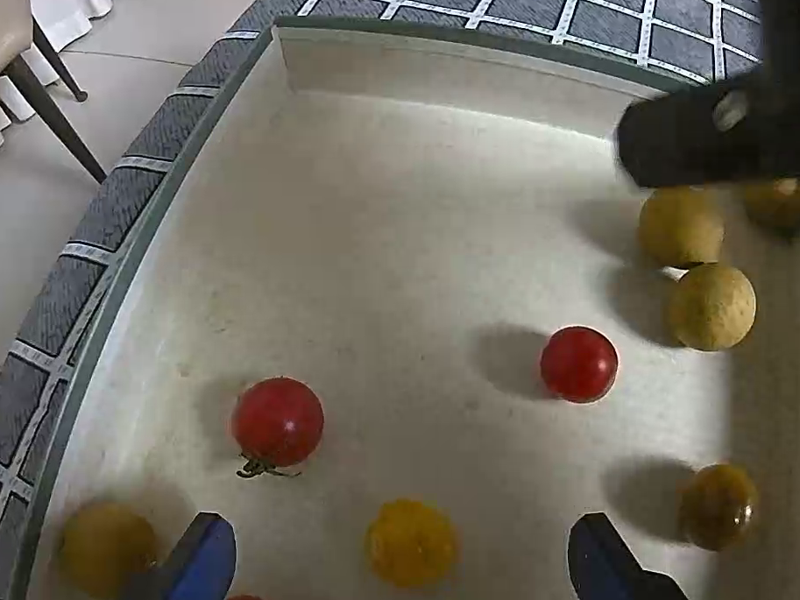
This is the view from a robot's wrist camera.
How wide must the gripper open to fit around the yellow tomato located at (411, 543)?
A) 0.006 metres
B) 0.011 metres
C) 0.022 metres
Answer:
C) 0.022 metres
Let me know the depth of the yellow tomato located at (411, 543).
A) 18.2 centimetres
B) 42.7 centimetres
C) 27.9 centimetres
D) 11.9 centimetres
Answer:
D) 11.9 centimetres
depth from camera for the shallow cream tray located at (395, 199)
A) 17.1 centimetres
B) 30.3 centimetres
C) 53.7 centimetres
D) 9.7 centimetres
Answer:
A) 17.1 centimetres
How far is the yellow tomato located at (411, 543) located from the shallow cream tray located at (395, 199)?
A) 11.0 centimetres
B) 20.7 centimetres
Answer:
A) 11.0 centimetres
